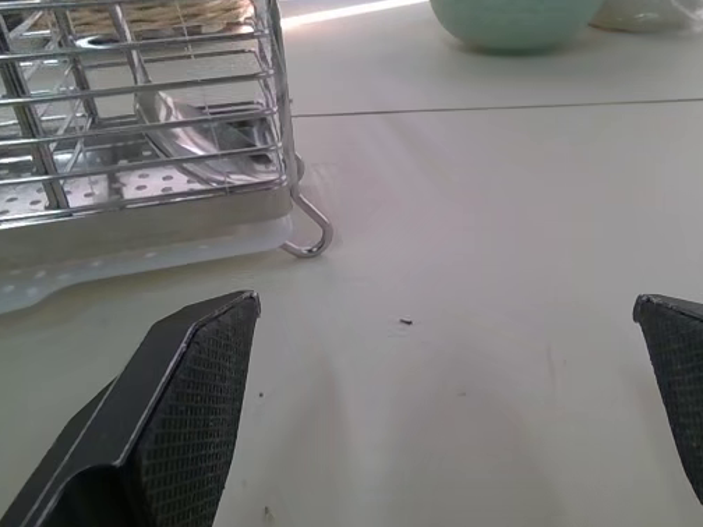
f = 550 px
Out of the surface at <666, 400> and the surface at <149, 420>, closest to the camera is the surface at <149, 420>.
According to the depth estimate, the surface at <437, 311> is 15.9 cm from the camera.
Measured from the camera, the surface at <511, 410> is 12.8 cm away.
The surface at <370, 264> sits 18.1 cm from the camera.
